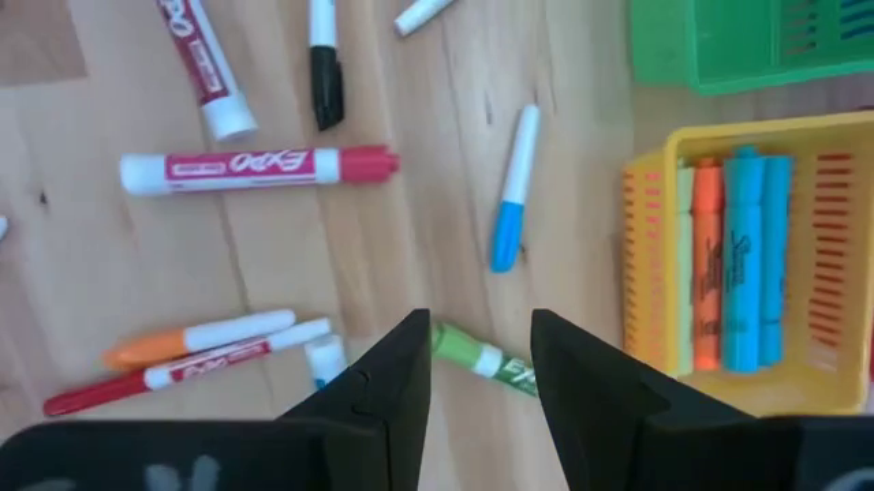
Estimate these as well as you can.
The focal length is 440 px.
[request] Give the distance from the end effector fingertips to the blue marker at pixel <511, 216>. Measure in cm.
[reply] Close to 13 centimeters.
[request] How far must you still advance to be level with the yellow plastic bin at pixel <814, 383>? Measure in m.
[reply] 0.10 meters more.
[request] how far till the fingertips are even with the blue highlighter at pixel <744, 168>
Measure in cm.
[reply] 13 centimeters more.
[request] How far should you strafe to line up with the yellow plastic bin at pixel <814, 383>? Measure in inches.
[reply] Roughly 8 inches right.
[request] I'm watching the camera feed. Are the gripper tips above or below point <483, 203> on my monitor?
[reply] The gripper tips appear below point <483, 203> in the photo.
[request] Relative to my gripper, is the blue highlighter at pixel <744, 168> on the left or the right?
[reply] The blue highlighter at pixel <744, 168>? right.
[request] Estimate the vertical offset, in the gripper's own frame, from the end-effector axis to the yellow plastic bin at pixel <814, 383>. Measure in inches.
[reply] You'd move 4 inches down.
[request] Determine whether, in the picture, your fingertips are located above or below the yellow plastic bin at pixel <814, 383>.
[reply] The fingertips appear above the yellow plastic bin at pixel <814, 383> in the picture.
